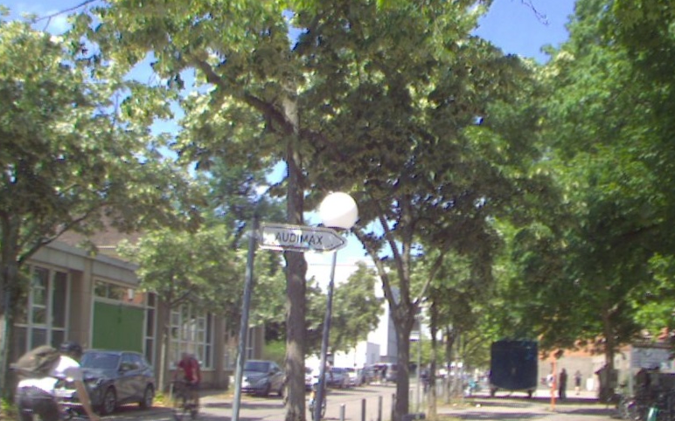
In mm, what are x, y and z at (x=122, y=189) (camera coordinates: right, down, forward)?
(-4531, -400, 18277)

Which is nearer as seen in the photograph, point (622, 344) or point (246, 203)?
point (622, 344)

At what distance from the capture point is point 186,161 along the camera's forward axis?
684 inches

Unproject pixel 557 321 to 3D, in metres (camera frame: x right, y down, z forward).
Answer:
(11.69, 5.68, 45.49)

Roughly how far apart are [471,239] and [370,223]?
102 inches

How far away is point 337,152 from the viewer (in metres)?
8.80

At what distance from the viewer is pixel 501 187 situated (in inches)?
609

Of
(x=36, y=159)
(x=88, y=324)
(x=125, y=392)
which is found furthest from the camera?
(x=88, y=324)

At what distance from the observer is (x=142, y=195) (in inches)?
669

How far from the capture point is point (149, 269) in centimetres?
2721

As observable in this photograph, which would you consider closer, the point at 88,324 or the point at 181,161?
the point at 181,161

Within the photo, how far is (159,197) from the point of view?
17041 mm

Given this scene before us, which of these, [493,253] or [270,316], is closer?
[493,253]

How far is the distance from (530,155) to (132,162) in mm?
7869

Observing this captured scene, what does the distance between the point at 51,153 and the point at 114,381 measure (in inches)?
353

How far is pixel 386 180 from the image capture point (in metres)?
9.20

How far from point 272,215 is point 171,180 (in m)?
52.7

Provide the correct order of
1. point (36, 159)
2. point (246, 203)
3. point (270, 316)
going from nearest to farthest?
point (36, 159), point (270, 316), point (246, 203)

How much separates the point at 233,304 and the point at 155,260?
941 centimetres

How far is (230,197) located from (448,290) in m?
47.0

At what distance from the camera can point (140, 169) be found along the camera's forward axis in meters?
19.4

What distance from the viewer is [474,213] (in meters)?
16.6

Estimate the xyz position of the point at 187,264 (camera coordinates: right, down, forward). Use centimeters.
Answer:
(-477, 163, 2721)
